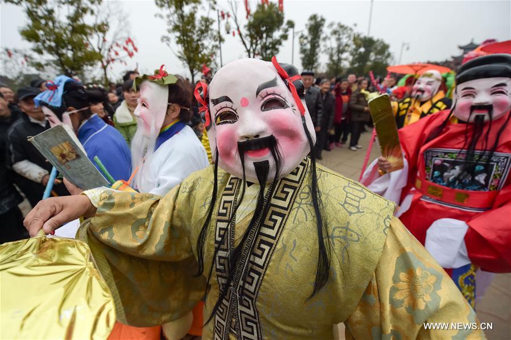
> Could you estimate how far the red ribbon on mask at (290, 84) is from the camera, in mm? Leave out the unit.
682
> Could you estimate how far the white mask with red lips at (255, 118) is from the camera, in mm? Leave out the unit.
637
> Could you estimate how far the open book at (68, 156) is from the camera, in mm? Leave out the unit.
891
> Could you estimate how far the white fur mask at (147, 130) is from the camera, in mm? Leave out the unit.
1226
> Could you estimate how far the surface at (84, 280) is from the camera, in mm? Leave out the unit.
516
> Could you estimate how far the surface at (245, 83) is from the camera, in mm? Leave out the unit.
640
